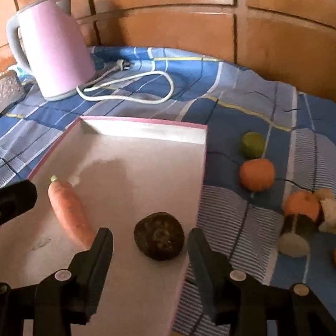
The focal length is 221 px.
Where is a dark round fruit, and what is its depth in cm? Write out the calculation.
Pixel: (160, 236)
Edge pixels: (138, 248), (181, 226)
Apparent span = sqrt((181 - 138)^2 + (248 - 226)^2) = 48 px
True span ≈ 4.1 cm
Distance from the camera = focal length * true span / apparent span = 221 * 4.1 / 48 = 18.9 cm
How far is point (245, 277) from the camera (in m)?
0.074
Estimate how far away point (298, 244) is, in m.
0.152
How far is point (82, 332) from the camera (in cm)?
14.0
